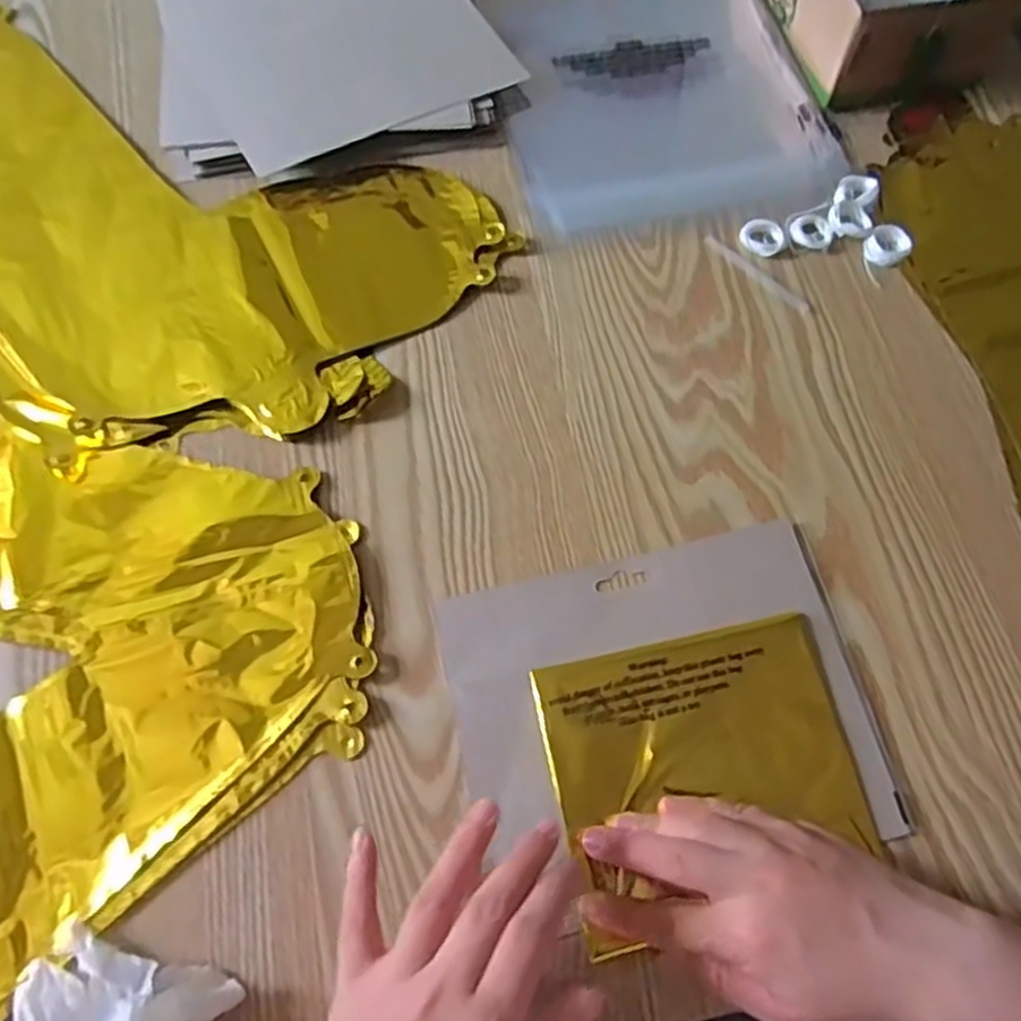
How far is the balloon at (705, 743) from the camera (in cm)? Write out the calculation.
Opposite edges: (541, 738), (847, 740)
Physical size ≈ 14.4 cm
Size in pixels = √((847 − 541)² + (740 − 738)²) = 306 px
Focal length ≈ 810 px
Distance from the camera = focal length × physical size / size in pixels = 810 × 14.4 / 306 = 38.1 cm
